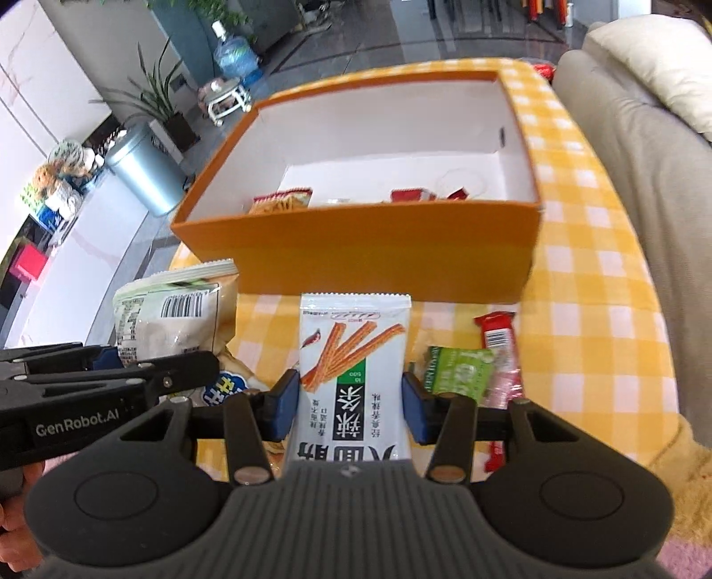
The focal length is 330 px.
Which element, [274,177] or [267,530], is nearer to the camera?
[267,530]

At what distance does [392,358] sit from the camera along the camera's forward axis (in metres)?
0.140

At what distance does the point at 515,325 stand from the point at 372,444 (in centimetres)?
17.7

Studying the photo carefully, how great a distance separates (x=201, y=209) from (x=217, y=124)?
179.1 centimetres

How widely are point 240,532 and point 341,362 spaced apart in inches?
4.03

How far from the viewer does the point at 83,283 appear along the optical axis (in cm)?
105.2

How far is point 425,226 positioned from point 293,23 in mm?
3641

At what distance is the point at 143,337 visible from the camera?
148 millimetres

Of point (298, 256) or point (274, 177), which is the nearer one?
point (298, 256)

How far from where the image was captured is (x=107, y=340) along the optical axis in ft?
3.339

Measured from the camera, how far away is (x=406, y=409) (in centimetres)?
12.4

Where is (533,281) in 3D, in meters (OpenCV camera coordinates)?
(0.157, -0.017, 0.259)

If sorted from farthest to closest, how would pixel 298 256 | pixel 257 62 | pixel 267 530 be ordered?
1. pixel 257 62
2. pixel 298 256
3. pixel 267 530

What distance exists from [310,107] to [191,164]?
1.470 m

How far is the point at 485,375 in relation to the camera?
0.663 ft

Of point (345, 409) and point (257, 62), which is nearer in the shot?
point (345, 409)

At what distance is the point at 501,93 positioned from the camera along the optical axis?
25.8 cm

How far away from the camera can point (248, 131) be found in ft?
1.141

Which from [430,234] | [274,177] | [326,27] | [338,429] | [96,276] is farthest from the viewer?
[326,27]

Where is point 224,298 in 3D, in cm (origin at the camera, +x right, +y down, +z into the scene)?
(-6.3, -0.1, 15.6)

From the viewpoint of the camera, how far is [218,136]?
5.147 ft

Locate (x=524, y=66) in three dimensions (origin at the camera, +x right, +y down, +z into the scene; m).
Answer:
(0.330, -0.449, 0.458)

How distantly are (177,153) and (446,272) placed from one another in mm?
1830
